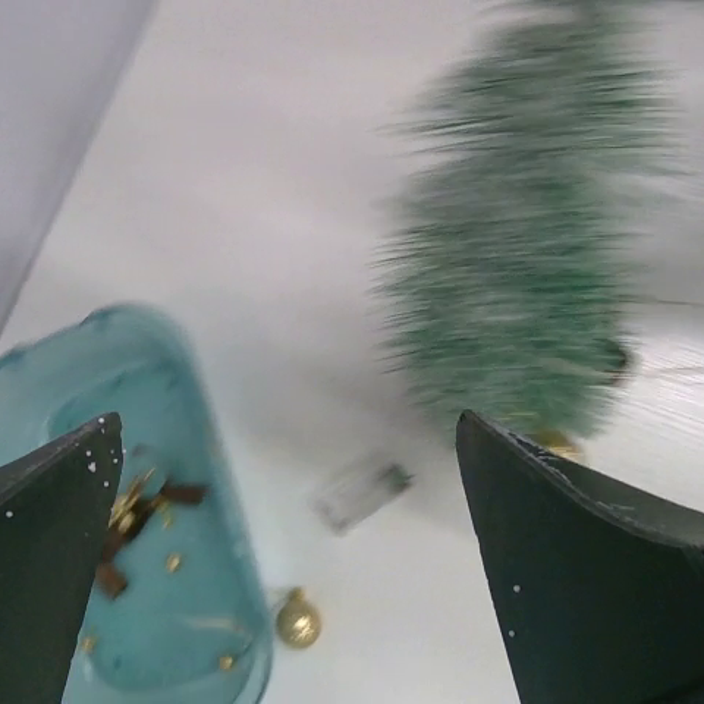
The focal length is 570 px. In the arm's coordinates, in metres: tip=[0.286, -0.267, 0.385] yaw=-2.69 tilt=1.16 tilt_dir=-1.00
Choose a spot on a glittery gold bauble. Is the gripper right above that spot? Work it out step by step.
Glittery gold bauble: pixel (298, 616)
Spot straight below the gripper: (415, 481)
Error right in the image ≈ -0.099 m
Error up in the image ≈ -0.109 m
Image right, in the arm's axes = (cos(yaw), sin(yaw)) = (cos(-2.69), sin(-2.69)) = (-0.900, -0.436)
Image up, in the arm's axes = (-sin(yaw), cos(yaw)) = (0.436, -0.900)
Move = error right × image right + error up × image up = -0.099 × (-0.900, -0.436) + (-0.109) × (0.436, -0.900) = (0.042, 0.141) m
Goal = tip + move = (0.286, -0.267) + (0.042, 0.141) = (0.328, -0.126) m
Distance to move = √(0.042² + 0.141²) = 0.147 m
Lined up (within 0.02 m)? 0.147 ≥ 0.02, so no
